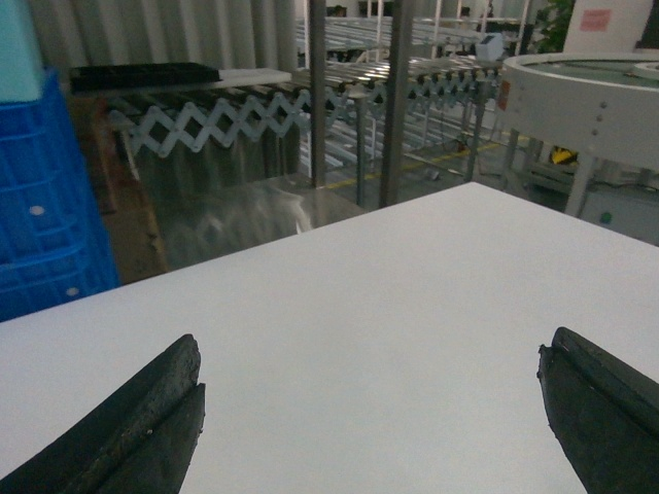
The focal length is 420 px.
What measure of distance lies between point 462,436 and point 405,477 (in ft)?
0.207

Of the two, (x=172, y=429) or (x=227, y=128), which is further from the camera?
(x=227, y=128)

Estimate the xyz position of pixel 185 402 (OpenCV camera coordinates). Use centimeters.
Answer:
(-3.4, 3.3, 9.2)

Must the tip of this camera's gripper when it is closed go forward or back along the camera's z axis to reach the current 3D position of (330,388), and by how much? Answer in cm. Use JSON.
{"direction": "forward", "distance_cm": 29.7}

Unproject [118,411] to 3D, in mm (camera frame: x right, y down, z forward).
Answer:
(-40, 28, 74)

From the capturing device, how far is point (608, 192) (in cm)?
151.7

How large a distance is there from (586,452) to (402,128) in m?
1.041

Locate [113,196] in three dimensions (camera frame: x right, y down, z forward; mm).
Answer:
(-445, -119, 820)

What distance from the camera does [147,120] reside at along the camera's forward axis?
3.716 ft

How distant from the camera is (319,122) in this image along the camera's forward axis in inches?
51.35

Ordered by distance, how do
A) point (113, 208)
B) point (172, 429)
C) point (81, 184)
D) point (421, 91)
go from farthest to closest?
point (421, 91), point (113, 208), point (81, 184), point (172, 429)

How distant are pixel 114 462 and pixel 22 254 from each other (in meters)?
0.522

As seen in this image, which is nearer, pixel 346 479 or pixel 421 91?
pixel 346 479

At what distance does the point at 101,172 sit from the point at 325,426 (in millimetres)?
678

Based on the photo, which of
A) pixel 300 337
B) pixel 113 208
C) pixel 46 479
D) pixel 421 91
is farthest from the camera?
pixel 421 91

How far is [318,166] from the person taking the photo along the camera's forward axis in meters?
1.390

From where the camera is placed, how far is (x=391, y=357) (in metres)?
0.434

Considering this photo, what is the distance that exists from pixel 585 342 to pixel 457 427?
29.7 centimetres

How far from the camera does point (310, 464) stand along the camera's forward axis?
329 mm

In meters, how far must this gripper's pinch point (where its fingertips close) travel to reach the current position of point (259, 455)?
0.282

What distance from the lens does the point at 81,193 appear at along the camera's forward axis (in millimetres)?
575

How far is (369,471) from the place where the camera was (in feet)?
1.063

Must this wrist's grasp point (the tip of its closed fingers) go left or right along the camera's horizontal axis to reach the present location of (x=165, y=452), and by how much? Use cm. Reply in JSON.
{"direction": "left", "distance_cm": 4.4}

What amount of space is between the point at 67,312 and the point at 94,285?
0.079 metres

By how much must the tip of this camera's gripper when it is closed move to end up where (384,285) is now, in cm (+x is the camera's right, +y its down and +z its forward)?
(5.1, 1.6, 45.0)

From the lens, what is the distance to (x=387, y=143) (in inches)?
42.18

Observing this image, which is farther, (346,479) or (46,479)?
(346,479)
